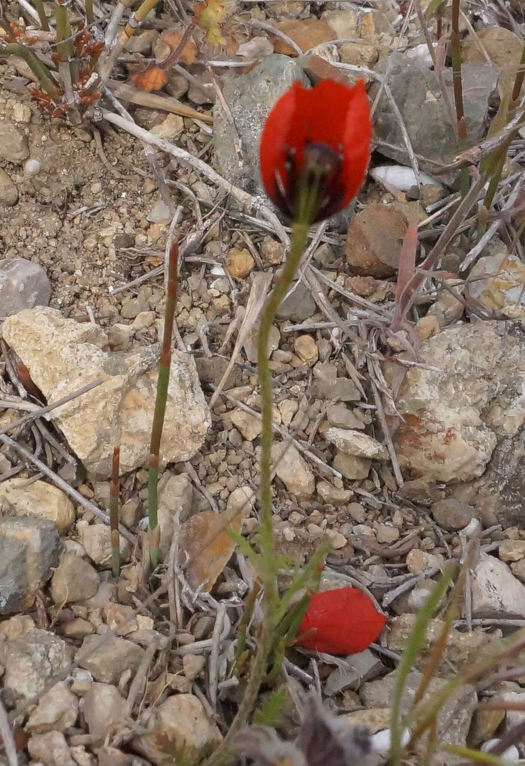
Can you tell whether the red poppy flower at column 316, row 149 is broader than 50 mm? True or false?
false
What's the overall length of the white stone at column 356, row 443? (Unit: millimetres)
24 mm
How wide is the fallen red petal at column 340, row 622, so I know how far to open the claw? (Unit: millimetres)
21 mm
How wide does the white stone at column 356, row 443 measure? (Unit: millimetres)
9 mm
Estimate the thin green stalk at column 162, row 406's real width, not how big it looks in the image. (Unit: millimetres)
3 mm
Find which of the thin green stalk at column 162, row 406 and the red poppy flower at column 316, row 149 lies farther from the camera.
the thin green stalk
